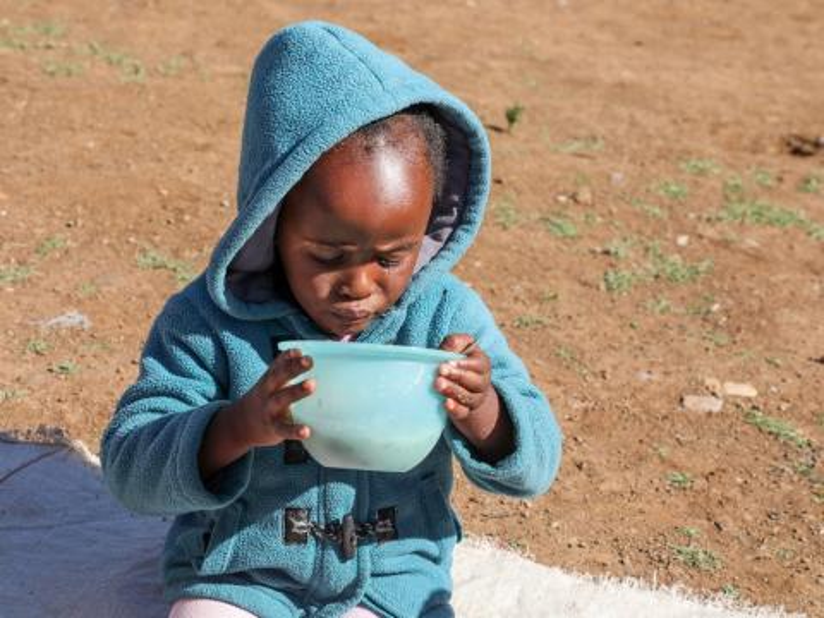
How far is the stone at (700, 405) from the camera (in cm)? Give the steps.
Edges: (681, 403), (723, 404)
True size ≈ 13.3 cm
Apparent size = √((723 - 681)² + (404 - 403)²) = 42 px
Focal length ≈ 1270 px
Depth = focal length · true size / apparent size = 1270 · 13.3 / 42 = 402.2 cm
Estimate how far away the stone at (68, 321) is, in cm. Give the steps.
Edges: (40, 324), (90, 324)
True size ≈ 16.3 cm
Apparent size = 90 - 40 = 50 px
Depth = focal length · true size / apparent size = 1270 · 16.3 / 50 = 414.0 cm
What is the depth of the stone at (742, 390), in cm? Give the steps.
Edges: (722, 388), (758, 391)
True size ≈ 11.7 cm
Apparent size = √((758 - 722)² + (391 - 388)²) = 36 px
Depth = focal length · true size / apparent size = 1270 · 11.7 / 36 = 412.8 cm
